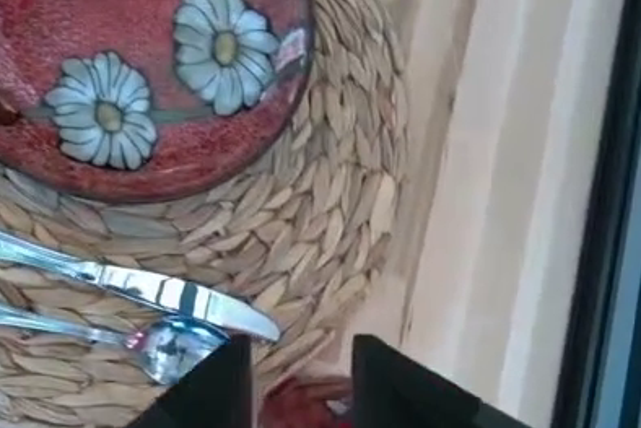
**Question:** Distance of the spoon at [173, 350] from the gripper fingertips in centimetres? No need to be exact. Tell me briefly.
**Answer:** Looks like 17 cm.

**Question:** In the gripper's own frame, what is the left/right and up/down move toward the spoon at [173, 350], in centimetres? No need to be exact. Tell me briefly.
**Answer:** Move 5 cm to the left and 8 cm down.

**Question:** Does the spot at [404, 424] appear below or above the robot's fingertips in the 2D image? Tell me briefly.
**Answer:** The spot at [404, 424] appears below the robot's fingertips in the 2D image.

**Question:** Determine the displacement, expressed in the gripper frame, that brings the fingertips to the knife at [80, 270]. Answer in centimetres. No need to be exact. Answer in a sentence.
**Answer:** The gripper should go 10 cm to the left, 4 cm down and 17 cm forward.

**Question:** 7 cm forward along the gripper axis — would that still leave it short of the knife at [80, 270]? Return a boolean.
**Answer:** True

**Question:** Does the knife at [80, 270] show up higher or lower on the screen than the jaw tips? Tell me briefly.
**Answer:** In the camera image, the knife at [80, 270] appears higher than the jaw tips.

